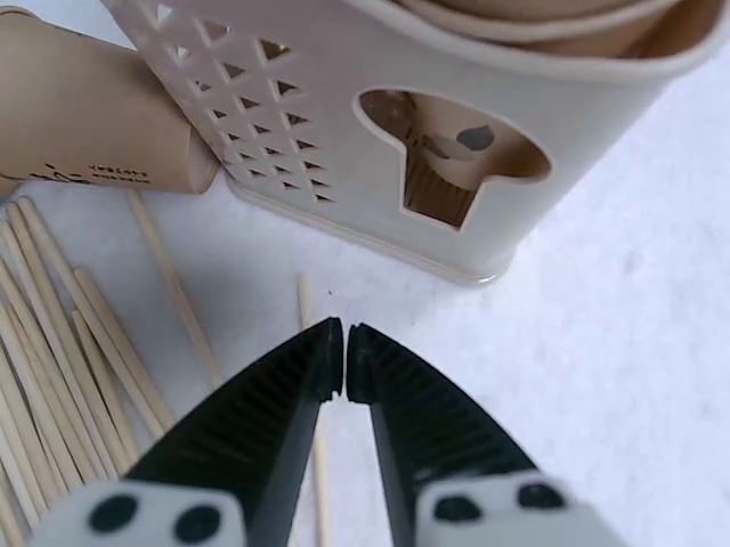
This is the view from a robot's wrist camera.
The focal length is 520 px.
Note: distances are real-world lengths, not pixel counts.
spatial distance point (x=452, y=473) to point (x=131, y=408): 0.19 m
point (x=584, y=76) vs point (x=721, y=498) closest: Point (x=584, y=76)
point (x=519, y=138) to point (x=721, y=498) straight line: 0.19 m
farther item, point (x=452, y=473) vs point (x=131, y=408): Point (x=131, y=408)
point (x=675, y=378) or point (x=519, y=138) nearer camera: Point (x=519, y=138)
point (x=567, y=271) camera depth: 0.24 m
